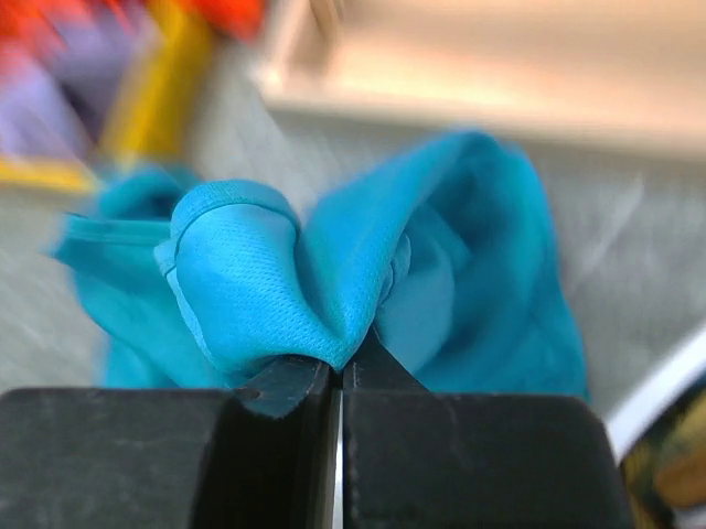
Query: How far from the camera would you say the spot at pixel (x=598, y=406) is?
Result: around 27.7 cm
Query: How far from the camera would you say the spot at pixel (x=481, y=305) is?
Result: around 24.1 cm
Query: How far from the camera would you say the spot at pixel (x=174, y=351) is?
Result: around 29.4 cm
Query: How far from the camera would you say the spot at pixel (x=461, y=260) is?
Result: around 23.9 cm
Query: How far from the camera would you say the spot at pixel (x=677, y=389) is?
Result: around 19.6 cm
